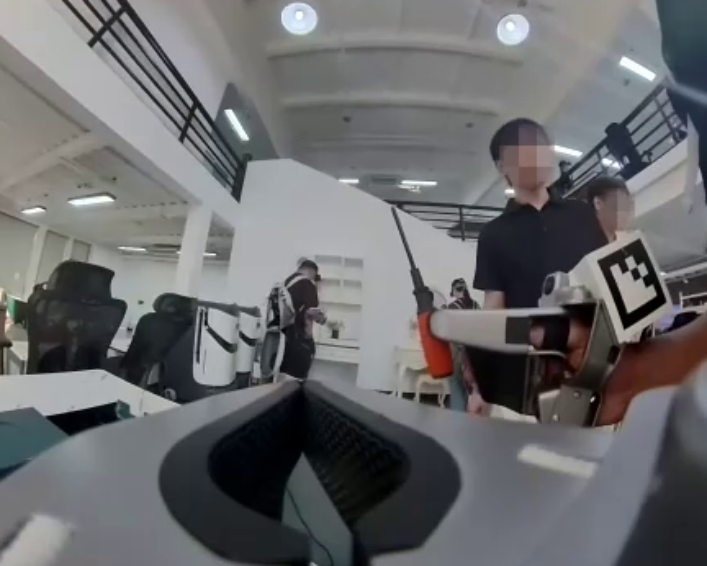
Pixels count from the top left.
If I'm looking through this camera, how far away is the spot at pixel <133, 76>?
1.31 metres
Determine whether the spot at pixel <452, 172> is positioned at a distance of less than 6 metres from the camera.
no
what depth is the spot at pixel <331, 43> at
3.50 metres
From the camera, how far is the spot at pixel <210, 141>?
3.14 metres
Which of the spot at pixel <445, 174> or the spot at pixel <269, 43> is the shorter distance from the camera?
the spot at pixel <269, 43>
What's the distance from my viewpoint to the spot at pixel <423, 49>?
3.65 metres
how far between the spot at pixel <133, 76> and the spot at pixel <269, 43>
3.41 metres
